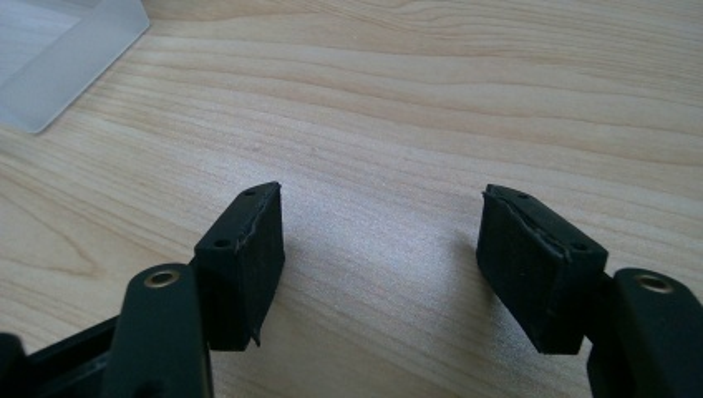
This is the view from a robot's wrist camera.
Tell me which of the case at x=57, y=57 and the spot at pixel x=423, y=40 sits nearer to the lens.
the case at x=57, y=57

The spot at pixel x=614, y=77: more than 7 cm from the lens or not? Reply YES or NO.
YES

